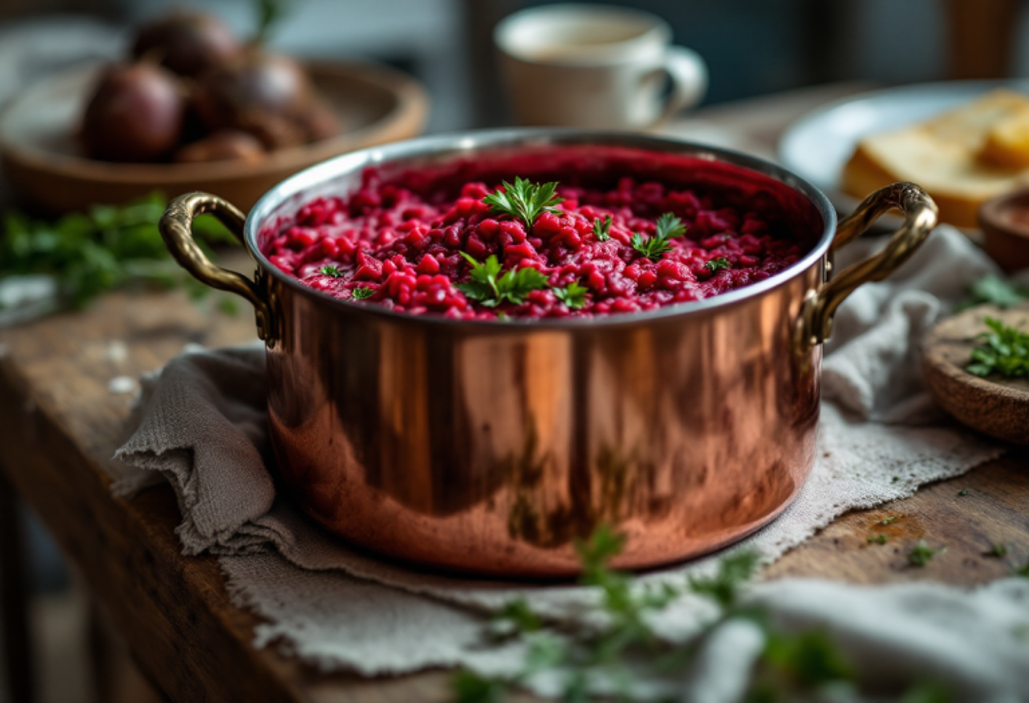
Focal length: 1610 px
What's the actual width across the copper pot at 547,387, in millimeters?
176
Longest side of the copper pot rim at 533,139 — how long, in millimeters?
229
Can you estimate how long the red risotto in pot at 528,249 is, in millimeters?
192
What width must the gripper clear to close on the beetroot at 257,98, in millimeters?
62
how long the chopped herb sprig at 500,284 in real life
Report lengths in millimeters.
29
